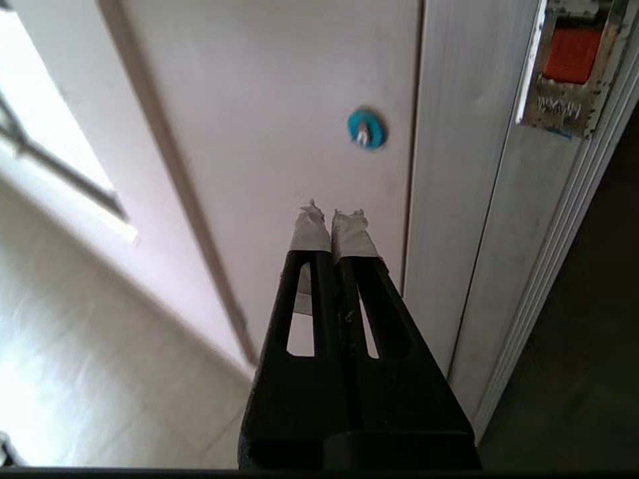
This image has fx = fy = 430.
Query: Which of the latch at column 572, row 54 or the point at column 134, row 49 is the shorter distance from the camera?
Result: the latch at column 572, row 54
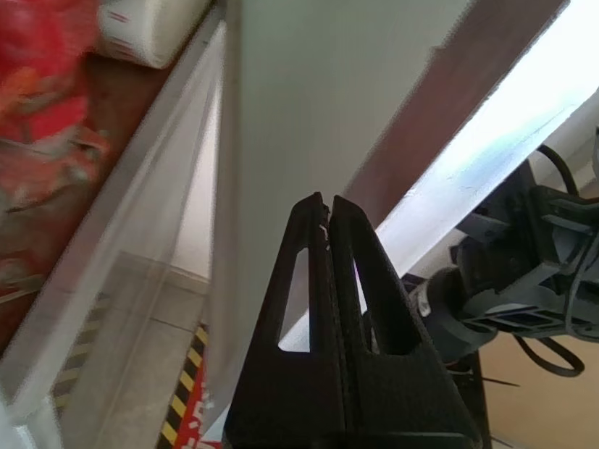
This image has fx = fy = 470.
Query: Which of the floor at column 182, row 407 or the blurred valve at column 1, row 52 is the shorter distance from the camera?
Result: the blurred valve
